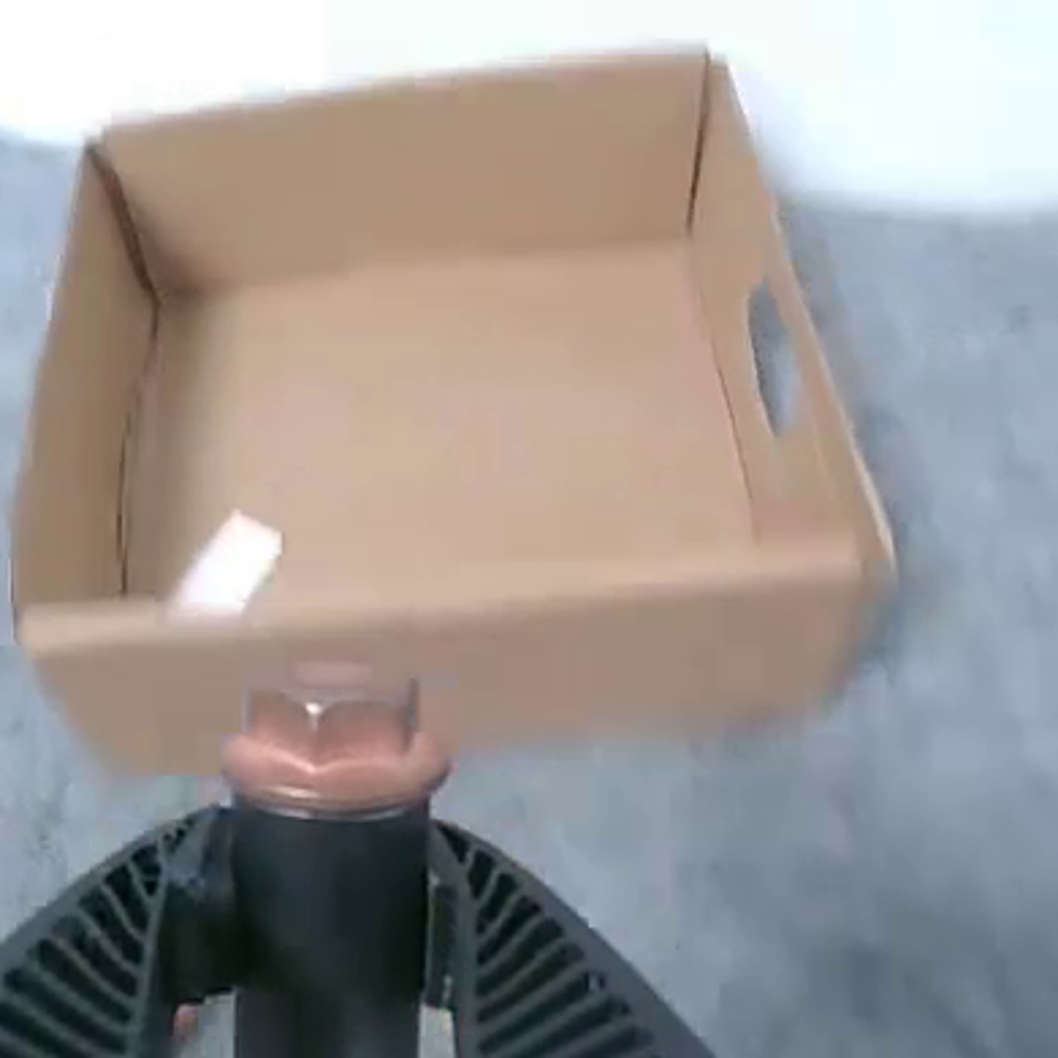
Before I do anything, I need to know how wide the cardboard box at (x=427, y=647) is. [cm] 19.9
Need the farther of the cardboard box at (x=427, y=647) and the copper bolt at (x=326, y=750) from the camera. cardboard box
